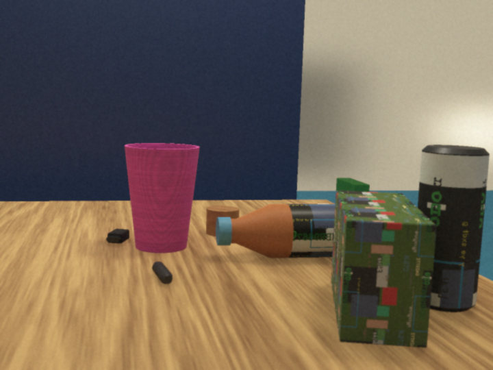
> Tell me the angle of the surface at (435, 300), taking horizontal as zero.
approximately 90°
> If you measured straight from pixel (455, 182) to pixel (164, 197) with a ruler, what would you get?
approximately 0.298 metres
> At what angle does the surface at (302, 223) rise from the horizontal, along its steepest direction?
approximately 63°
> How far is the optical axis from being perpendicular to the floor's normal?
approximately 8°
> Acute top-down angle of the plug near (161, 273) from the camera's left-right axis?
approximately 69°
